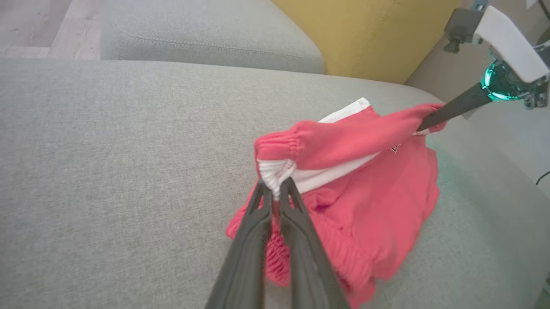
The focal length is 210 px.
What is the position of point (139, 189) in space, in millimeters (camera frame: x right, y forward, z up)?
(-104, 158, -19)

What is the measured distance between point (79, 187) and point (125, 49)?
14.52 inches

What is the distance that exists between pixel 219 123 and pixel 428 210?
0.242m

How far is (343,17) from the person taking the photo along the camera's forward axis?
59.9 cm

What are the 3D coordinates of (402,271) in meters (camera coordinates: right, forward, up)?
(0.114, 0.184, -0.097)

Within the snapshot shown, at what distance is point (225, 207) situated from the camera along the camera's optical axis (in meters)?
0.169

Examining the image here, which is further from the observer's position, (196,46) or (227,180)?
(196,46)

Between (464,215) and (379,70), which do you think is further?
(379,70)

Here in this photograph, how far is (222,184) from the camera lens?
0.180 meters

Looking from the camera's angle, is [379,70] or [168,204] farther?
[379,70]

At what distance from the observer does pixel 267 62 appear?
1.714 feet

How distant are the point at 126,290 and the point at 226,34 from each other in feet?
1.675

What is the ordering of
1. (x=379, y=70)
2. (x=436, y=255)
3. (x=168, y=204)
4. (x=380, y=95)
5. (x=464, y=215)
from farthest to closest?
(x=379, y=70), (x=380, y=95), (x=464, y=215), (x=436, y=255), (x=168, y=204)

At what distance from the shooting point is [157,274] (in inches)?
5.09

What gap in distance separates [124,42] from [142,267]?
0.444 m

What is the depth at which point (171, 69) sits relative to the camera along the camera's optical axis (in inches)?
11.03

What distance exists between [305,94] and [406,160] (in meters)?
0.174

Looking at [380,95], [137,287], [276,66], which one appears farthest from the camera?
[276,66]

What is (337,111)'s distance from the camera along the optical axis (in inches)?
11.89

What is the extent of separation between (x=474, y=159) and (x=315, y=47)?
1.625ft

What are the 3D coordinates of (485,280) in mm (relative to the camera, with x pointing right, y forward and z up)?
(233, 217, -130)

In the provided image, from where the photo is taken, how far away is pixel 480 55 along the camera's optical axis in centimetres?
58.3

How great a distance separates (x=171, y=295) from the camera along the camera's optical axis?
4.92 inches
